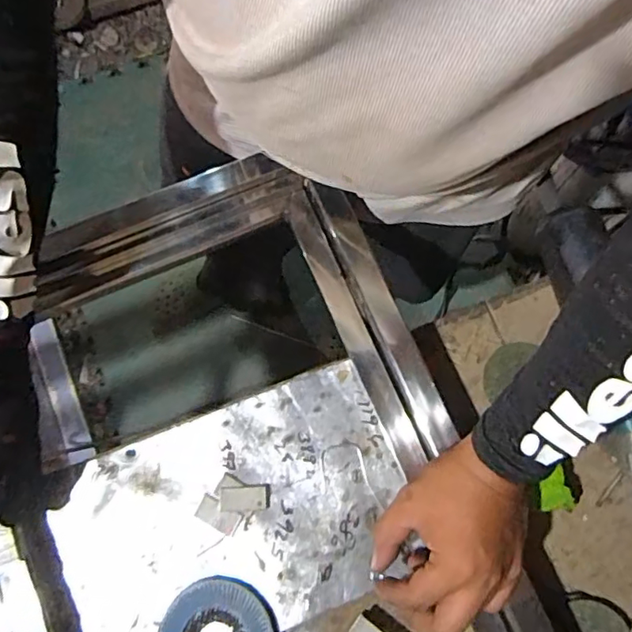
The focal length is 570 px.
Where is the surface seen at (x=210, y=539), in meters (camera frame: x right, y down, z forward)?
(-0.090, 0.192, 0.494)

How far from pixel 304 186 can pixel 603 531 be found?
16.13 inches

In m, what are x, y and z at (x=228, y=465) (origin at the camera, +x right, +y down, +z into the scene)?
(-0.077, 0.133, 0.508)

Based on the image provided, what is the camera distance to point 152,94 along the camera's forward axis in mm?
1553

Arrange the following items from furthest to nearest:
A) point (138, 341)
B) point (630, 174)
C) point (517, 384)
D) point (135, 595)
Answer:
1. point (138, 341)
2. point (630, 174)
3. point (135, 595)
4. point (517, 384)

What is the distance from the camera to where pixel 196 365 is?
1.304 metres

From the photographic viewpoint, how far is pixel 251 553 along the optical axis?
1.607ft

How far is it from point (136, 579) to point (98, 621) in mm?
42

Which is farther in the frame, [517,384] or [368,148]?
[517,384]

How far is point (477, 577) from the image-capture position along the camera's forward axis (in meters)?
0.377

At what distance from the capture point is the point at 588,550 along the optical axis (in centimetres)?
48.7

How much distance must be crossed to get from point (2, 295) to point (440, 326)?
36.5cm

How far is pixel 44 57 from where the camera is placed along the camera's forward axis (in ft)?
1.161

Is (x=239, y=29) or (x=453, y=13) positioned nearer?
(x=453, y=13)

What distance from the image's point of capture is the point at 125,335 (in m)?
1.334

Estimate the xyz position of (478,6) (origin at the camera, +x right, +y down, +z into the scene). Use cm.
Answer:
(6.1, -11.5, 20.8)

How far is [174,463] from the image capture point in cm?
51.1

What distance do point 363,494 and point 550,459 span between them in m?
0.178

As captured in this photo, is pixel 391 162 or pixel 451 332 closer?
pixel 391 162

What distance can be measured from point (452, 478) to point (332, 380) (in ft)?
0.506

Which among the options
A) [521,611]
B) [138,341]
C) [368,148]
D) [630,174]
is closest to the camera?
[368,148]

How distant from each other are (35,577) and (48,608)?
0.088 feet

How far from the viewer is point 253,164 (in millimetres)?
531
